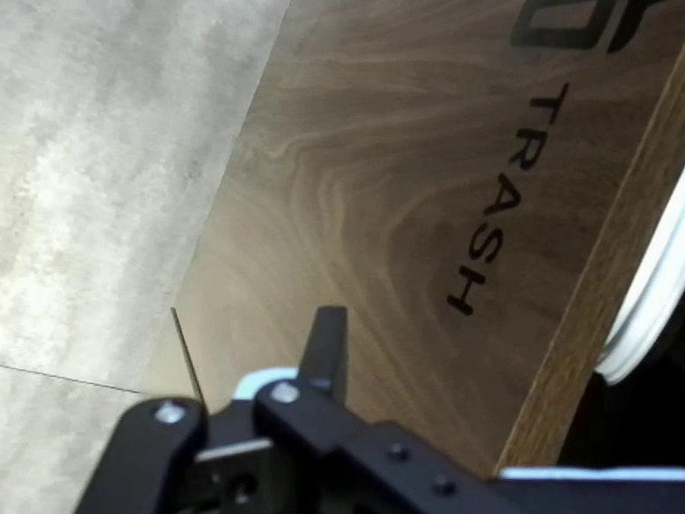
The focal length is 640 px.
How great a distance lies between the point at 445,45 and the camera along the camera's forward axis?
291 mm

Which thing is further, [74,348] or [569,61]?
[74,348]

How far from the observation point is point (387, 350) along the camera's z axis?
0.829ft

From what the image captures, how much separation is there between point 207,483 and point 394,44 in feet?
0.936

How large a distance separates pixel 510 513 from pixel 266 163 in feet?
1.482

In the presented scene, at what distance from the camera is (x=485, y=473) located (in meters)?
0.180

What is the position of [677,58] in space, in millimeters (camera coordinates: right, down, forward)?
(89, -53, 164)

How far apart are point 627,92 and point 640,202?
0.033 m

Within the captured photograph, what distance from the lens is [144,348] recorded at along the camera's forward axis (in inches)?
29.95

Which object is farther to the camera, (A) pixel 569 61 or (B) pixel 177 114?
(B) pixel 177 114

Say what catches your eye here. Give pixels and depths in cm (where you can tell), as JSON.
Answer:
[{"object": "lid", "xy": [667, 261]}, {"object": "bin", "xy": [626, 240], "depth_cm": 17.0}]

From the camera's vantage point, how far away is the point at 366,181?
0.325m

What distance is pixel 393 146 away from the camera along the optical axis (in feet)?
1.009

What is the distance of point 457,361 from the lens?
0.209 m

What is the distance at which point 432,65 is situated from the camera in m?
0.297

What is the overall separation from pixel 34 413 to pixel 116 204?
252 millimetres

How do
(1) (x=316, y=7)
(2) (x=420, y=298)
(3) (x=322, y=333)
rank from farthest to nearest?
1. (1) (x=316, y=7)
2. (2) (x=420, y=298)
3. (3) (x=322, y=333)

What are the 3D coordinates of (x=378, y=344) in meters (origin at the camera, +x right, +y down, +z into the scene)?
(0.015, 0.036, 0.261)
